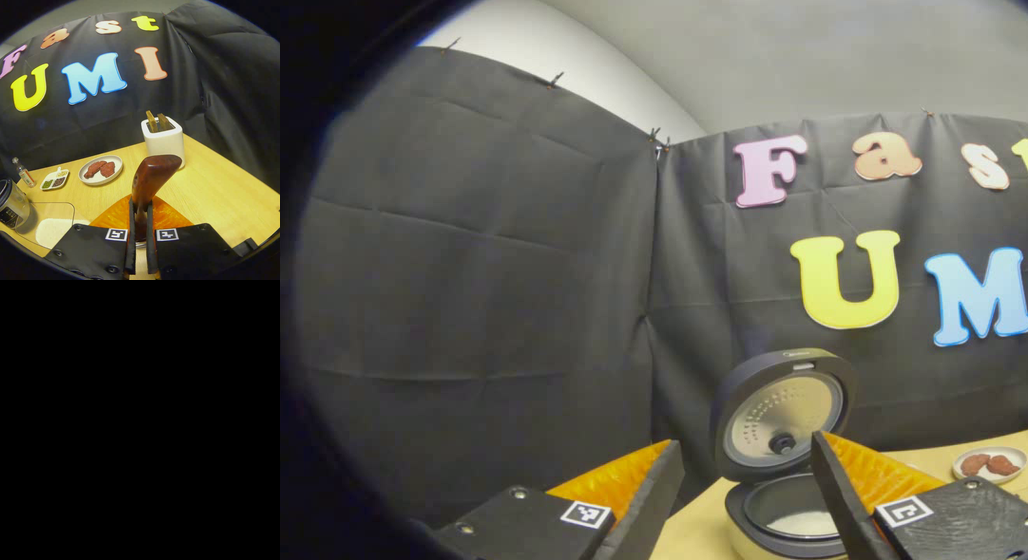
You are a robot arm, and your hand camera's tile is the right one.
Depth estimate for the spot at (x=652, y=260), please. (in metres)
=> 1.177 metres
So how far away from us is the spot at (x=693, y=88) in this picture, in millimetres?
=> 2480 millimetres
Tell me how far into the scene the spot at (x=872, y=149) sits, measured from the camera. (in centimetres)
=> 80.0 centimetres
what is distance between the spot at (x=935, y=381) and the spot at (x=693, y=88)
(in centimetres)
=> 323.7 centimetres
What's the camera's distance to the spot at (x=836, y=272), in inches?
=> 30.8 inches
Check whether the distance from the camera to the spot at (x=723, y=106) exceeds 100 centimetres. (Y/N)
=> Y
